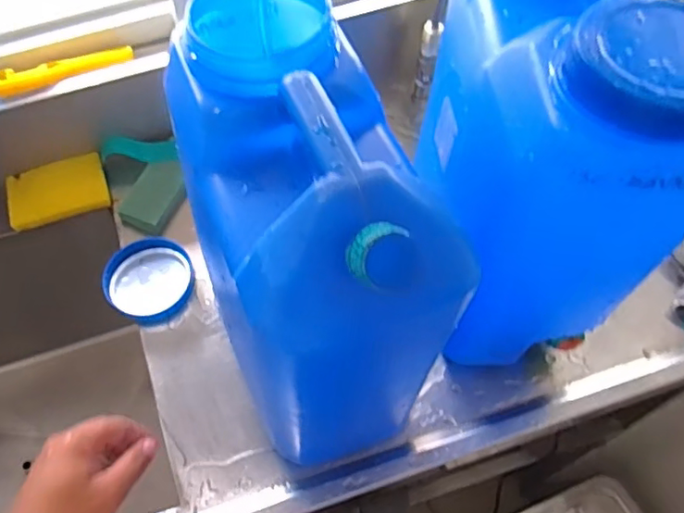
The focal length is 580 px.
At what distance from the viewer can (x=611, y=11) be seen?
0.44 metres

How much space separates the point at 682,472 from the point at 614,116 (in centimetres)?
86.6

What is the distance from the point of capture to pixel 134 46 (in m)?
0.83

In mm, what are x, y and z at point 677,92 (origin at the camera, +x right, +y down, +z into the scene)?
(204, -101, 398)

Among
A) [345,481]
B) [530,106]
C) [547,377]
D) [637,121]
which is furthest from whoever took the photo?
[547,377]

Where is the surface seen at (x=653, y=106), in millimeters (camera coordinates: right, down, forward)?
(191, -93, 398)

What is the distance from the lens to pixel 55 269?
1.16 m

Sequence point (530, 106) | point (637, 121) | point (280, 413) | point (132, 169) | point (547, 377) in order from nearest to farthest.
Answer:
point (637, 121), point (530, 106), point (280, 413), point (547, 377), point (132, 169)

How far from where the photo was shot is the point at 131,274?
770 millimetres

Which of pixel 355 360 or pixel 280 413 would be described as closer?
pixel 355 360

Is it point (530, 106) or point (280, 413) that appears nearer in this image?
point (530, 106)

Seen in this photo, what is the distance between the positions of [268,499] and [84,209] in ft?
1.68

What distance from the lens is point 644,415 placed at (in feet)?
3.54

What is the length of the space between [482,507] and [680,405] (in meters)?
0.63

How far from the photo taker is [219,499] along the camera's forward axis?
2.070ft

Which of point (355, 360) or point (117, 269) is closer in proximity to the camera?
point (355, 360)

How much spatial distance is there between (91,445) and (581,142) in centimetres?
44.7

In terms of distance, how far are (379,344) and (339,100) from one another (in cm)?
19.3

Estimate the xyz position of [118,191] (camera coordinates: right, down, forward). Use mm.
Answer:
(-347, -100, 849)

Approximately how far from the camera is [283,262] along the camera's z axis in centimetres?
35.8

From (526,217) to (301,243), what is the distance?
23.2 cm

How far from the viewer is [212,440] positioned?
2.187 feet

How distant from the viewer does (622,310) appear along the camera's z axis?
795mm
